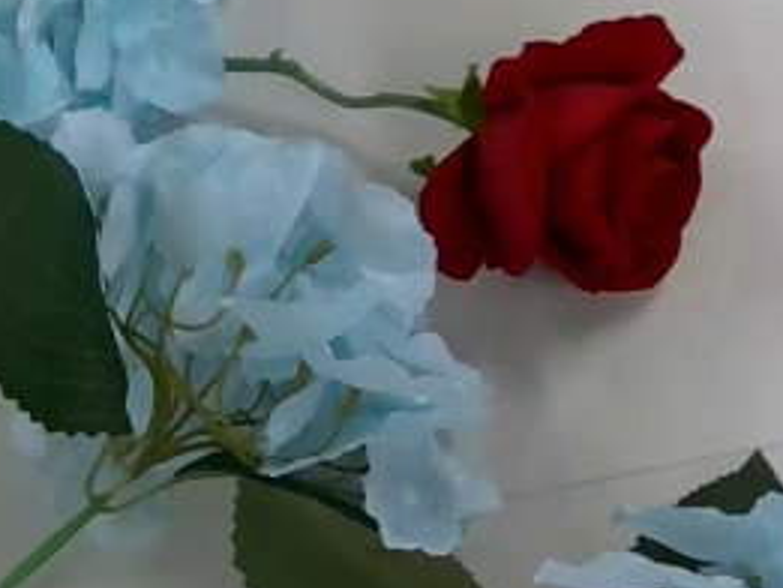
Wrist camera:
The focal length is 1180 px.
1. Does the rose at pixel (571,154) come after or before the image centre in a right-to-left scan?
Before
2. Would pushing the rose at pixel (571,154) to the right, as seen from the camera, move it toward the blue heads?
No
